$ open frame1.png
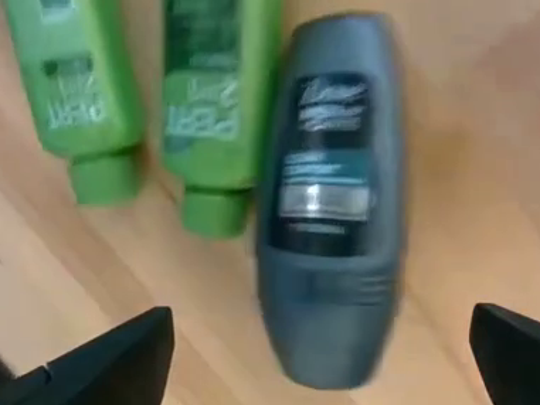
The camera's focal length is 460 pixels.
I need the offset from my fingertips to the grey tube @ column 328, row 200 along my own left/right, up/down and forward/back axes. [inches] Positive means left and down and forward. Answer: [0.0, -1.0, 1.1]
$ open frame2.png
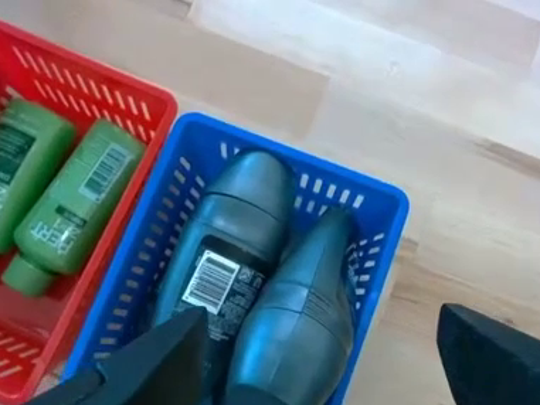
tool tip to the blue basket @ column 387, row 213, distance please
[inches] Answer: 4.4
